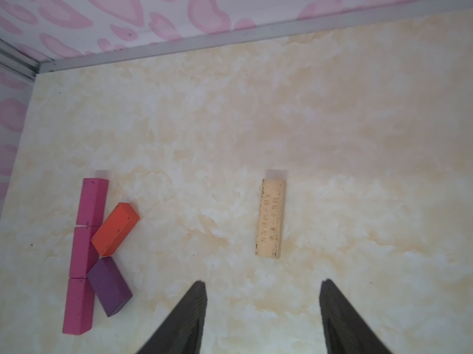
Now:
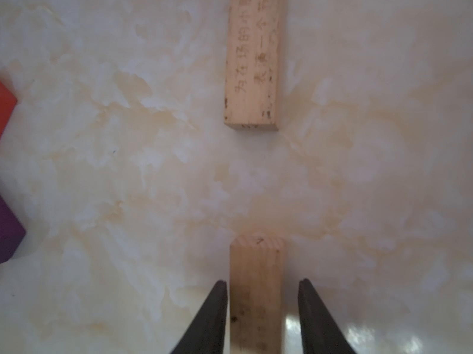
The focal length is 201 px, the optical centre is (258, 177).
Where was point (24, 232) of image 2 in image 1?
[131, 295]
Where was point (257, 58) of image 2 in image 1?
[271, 229]
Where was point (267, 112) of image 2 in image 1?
[274, 253]
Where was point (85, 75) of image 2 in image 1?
[182, 212]
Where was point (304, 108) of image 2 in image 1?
[292, 247]
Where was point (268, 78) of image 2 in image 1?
[276, 238]
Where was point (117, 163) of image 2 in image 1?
[194, 261]
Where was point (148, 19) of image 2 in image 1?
[219, 191]
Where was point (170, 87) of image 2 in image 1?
[227, 226]
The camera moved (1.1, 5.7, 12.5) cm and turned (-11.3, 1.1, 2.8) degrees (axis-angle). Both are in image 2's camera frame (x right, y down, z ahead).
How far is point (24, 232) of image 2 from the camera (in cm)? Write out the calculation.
In image 1: (131, 295)
Lens distortion: small, but non-square pixels can throw off triangulation
Estimated depth ≈ 14.4 cm
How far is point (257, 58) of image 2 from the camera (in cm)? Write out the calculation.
In image 1: (271, 229)
Lens distortion: small, but non-square pixels can throw off triangulation
Estimated depth ≈ 9.1 cm
